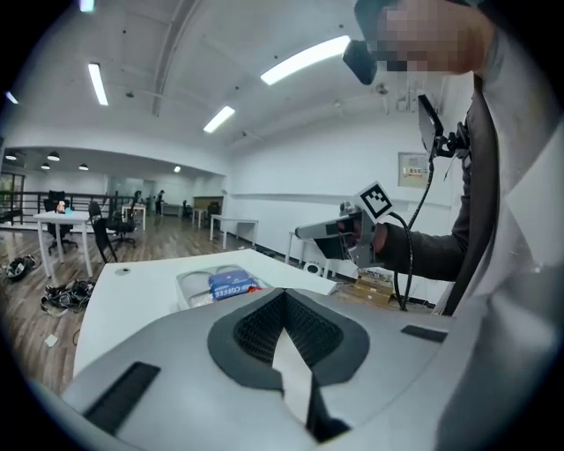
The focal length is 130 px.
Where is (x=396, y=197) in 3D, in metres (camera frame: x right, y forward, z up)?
(1.672, 1.637, 0.384)

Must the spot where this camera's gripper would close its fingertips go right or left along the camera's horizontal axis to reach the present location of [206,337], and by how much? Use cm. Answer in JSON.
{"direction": "left", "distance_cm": 4.0}

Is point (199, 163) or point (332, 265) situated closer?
point (332, 265)

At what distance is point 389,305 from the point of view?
1.41 m

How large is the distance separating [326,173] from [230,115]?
2.77 meters

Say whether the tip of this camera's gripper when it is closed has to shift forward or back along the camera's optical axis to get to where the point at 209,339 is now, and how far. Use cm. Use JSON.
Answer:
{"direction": "back", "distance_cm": 7.0}

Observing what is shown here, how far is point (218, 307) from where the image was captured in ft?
0.20

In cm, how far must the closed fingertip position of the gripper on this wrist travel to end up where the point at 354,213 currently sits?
17.5

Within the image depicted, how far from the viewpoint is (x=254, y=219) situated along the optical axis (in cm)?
364.2

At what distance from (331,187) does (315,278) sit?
2054 mm

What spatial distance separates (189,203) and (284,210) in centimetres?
509.2

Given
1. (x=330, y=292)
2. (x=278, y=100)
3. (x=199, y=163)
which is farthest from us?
(x=199, y=163)

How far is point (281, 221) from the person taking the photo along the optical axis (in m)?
3.07

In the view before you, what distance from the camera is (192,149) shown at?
10.664 feet

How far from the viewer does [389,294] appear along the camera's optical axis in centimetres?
146.3

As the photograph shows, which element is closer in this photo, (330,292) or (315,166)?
(330,292)

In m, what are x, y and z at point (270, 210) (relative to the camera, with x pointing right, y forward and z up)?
(-0.326, 3.284, 0.331)

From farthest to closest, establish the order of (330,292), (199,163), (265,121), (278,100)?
(199,163)
(265,121)
(278,100)
(330,292)

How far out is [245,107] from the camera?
7.770ft

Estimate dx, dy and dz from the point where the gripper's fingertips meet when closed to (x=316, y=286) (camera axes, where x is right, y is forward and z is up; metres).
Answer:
(0.124, 0.393, -0.204)

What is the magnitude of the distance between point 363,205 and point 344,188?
2.20 m

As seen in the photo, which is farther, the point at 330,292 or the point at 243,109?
the point at 243,109

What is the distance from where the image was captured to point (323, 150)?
235.0cm

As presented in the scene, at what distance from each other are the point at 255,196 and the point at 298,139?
1873 millimetres

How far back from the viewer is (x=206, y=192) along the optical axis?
17.120 feet

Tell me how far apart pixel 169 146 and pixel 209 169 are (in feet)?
4.55

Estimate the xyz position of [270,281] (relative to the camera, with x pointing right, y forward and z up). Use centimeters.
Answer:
(-5.7, 51.7, -23.7)
